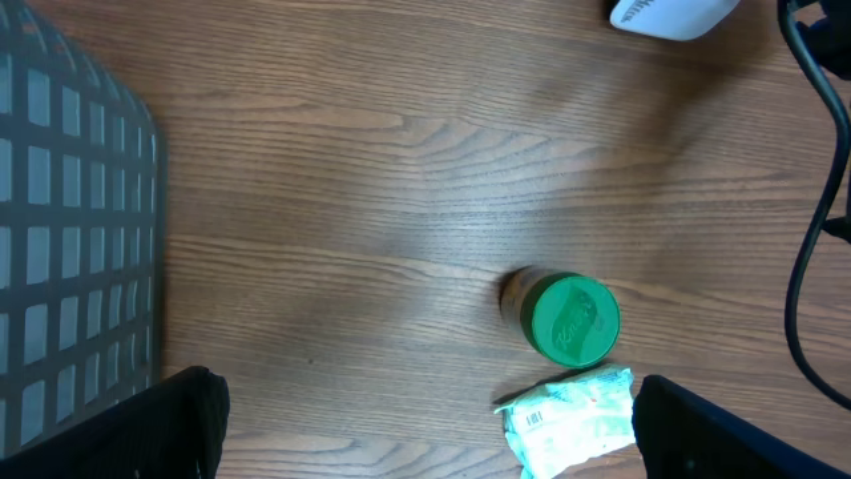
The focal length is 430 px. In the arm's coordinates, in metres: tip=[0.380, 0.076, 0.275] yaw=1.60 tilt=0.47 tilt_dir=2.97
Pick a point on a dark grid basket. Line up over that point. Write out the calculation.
Dark grid basket: at (81, 137)
Where the gripper would land: (394, 280)
Error right in the image ≈ -0.169 m
Error up in the image ≈ 0.087 m
Image right, in the arm's axes = (cos(yaw), sin(yaw)) = (cos(1.60), sin(1.60)) = (-0.029, 1.000)
Image up, in the arm's axes = (-sin(yaw), cos(yaw)) = (-1.000, -0.029)
Move = error right × image right + error up × image up = -0.169 × (-0.029, 1.000) + 0.087 × (-1.000, -0.029) = (-0.082, -0.172) m
Goal = tip + move = (0.380, 0.076) + (-0.082, -0.172) = (0.298, -0.096) m
Length of the move = √((-0.082)² + (-0.172)²) = 0.191 m
Lined up already (within 0.02 m)? 0.191 ≥ 0.02, so no
